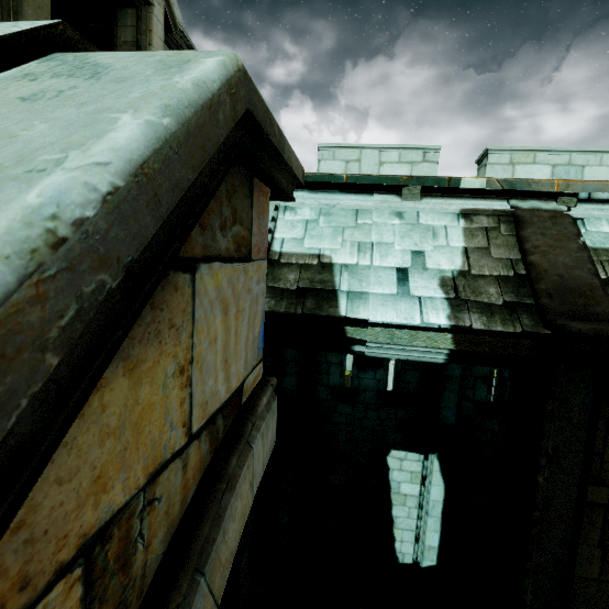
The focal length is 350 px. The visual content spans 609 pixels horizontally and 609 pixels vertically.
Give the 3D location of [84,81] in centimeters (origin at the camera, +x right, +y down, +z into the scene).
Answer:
(-73, -74, 115)

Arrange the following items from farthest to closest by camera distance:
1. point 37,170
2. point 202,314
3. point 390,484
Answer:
point 390,484 > point 202,314 > point 37,170

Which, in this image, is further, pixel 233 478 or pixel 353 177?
pixel 353 177

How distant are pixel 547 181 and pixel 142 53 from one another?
4.69m

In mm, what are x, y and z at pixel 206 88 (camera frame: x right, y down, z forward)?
(-323, -711, 1138)

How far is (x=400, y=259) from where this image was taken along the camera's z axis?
4128 millimetres

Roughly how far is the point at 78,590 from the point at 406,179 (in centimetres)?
469

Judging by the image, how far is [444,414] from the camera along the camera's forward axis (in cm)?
764

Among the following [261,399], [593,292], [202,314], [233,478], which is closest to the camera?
[202,314]

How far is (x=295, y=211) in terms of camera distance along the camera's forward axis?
4626mm

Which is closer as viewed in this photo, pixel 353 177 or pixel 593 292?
pixel 593 292

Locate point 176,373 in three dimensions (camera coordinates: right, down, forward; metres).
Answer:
(-0.51, 0.27, 1.40)

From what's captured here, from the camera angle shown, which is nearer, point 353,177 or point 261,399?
point 261,399

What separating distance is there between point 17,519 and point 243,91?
156 centimetres

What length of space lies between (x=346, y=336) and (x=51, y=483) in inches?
123

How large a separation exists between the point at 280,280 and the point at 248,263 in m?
1.82

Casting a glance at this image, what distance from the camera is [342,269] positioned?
4110 mm

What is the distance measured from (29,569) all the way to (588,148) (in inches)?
367

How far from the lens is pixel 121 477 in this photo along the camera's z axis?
1100 millimetres

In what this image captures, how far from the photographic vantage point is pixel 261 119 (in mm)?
1736

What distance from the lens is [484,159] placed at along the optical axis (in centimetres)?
723

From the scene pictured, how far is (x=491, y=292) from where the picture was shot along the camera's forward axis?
378cm

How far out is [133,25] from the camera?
23.9 ft
